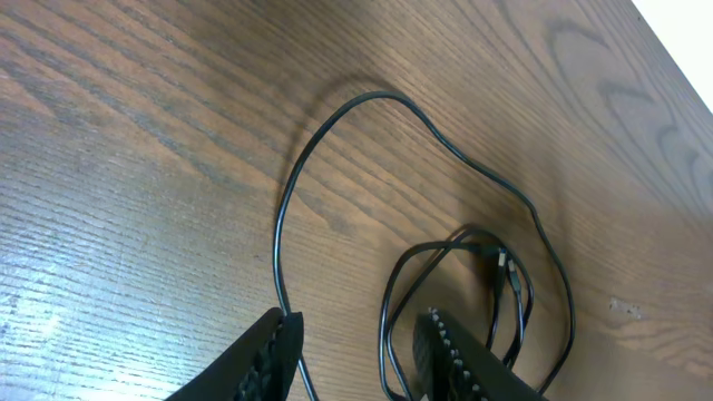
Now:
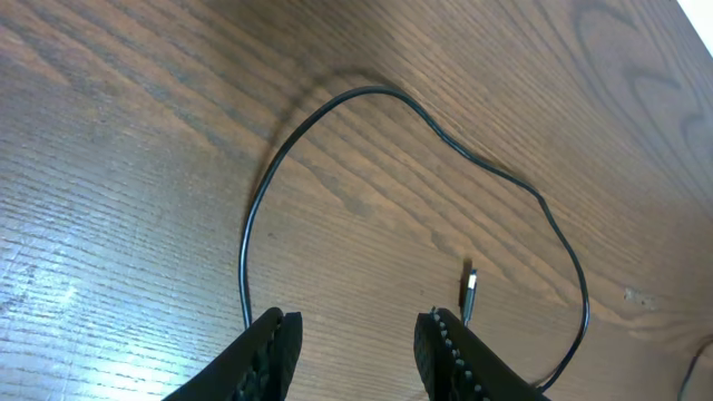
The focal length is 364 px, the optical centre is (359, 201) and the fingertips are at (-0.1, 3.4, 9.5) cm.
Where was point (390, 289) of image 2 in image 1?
[376, 306]
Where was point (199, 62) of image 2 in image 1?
[183, 91]
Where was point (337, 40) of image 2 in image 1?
[318, 66]
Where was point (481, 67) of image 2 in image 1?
[461, 88]
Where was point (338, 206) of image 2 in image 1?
[323, 227]
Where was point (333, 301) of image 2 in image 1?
[320, 320]
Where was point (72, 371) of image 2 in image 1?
out of view
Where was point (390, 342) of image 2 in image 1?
[378, 360]
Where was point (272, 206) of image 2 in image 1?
[257, 228]
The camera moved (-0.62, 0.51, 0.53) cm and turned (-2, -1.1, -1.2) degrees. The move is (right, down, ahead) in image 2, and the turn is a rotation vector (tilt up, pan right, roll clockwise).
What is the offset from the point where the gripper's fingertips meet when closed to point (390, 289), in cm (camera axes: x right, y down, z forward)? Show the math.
In image 1: (376, 306)
Lens distortion: small
Without the rotation = (376, 306) rotated by (2, 1.1, 1.2) degrees = (381, 293)
Disparity in x = 381 − 390 = -9 px, too small to triangulate
Estimated depth ≈ 27.7 cm
Right of the camera = (x − centre x) × depth ÷ focal length = (390 − 359) × 27.7 ÷ 364 = 2.4 cm
Down from the camera = (y − centre y) × depth ÷ focal length = (289 − 201) × 27.7 ÷ 364 = 6.7 cm
Offset = (right, down, depth) − fingertips = (2.4, 6.7, 27.7) − (-0.1, 3.4, 9.5) = (2.5, 3.3, 18.2) cm
Would closing now pinch that exact spot? no
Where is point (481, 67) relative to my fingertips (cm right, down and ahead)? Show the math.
In image 1: (461, 88)
Lens distortion: small
Without the rotation = (461, 88) rotated by (2, 1.1, 1.2) degrees = (472, 76)
Disparity in x = 472 − 481 = -9 px, too small to triangulate
Estimated depth ≈ 28.3 cm
Right of the camera = (x − centre x) × depth ÷ focal length = (481 − 359) × 28.3 ÷ 364 = 9.5 cm
Down from the camera = (y − centre y) × depth ÷ focal length = (67 − 201) × 28.3 ÷ 364 = -10.4 cm
Offset = (right, down, depth) − fingertips = (9.5, -10.4, 28.3) − (-0.1, 3.4, 9.5) = (9.6, -13.8, 18.8) cm
Would closing now pinch that exact spot? no
